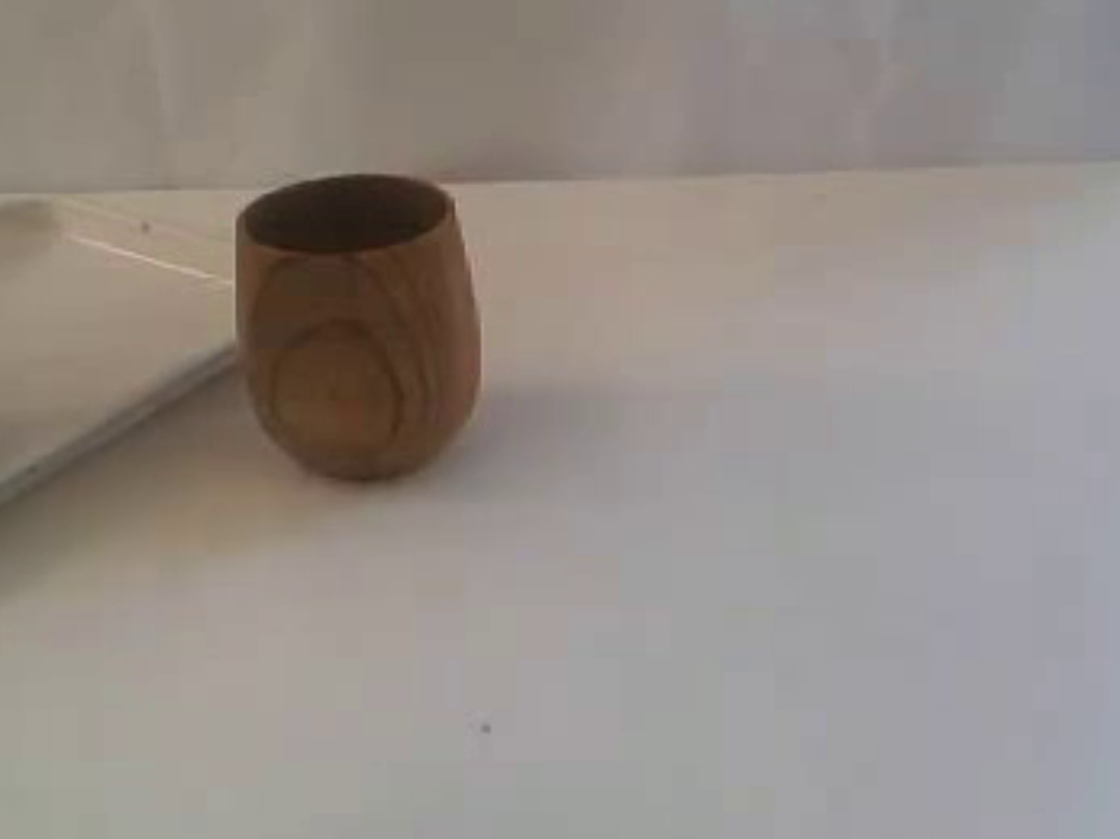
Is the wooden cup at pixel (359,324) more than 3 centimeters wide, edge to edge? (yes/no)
yes
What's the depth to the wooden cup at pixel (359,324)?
It's roughly 442 millimeters from the lens.
